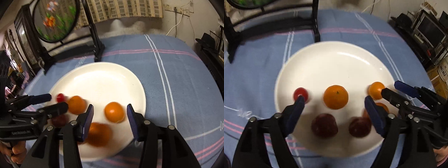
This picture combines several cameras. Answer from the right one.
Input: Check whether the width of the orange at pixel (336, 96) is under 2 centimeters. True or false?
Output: False.
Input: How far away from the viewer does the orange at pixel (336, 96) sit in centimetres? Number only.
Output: 15.1
